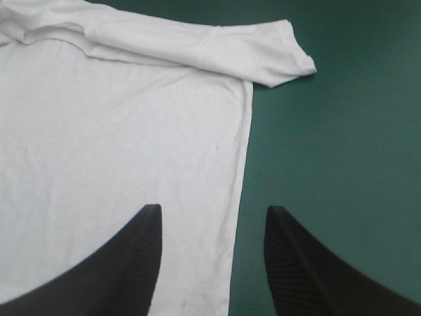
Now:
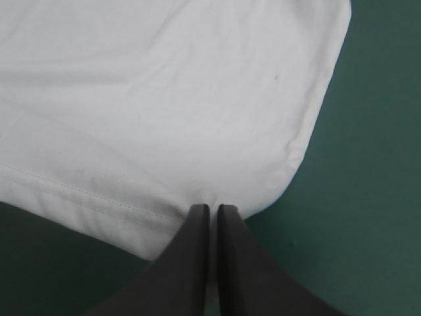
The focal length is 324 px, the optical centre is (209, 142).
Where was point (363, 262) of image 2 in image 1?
[301, 173]
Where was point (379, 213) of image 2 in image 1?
[305, 148]
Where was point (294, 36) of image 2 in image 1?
[248, 68]
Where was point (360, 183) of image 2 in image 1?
[293, 135]
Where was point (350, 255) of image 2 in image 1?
[293, 171]
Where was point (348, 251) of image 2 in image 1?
[292, 169]
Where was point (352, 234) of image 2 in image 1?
[293, 160]
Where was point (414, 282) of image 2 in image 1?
[329, 179]
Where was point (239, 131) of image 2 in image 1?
[225, 115]
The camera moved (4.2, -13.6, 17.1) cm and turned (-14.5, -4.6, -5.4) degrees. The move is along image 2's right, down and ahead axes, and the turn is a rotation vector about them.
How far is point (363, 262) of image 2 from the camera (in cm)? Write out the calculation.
Same point in image 1: (301, 173)
Lens distortion: small
Corrected for the turn = (301, 173) rotated by (14.5, 4.6, 5.4) degrees = (331, 100)
Disparity in y = 100 − 262 = -162 px
Pixels from centre = 100 − 142 = -42 px
Depth = (focal length × move down − pixels from centre × move ahead) ÷ disparity = (324 × (-13.6) − (-42) × 17.1) ÷ (-162) = (-4406.4 − (-718.2)) ÷ (-162) = -3688.2 ÷ (-162) = 22.8 cm
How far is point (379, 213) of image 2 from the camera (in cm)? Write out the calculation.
Same point in image 1: (305, 148)
Lens distortion: small
Corrected for the turn = (305, 148) rotated by (14.5, 4.6, 5.4) degrees = (340, 75)
Disparity in y = 75 − 213 = -138 px
Pixels from centre = 75 − 142 = -67 px
Depth = (focal length × move down − pixels from centre × move ahead) ÷ disparity = (324 × (-13.6) − (-67) × 17.1) ÷ (-138) = (-4406.4 − (-1145.7)) ÷ (-138) = -3260.7 ÷ (-138) = 23.6 cm
